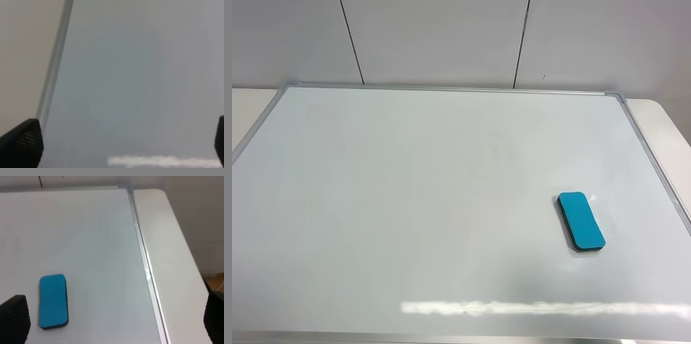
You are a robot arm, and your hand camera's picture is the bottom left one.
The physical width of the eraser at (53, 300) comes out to 0.057 m.
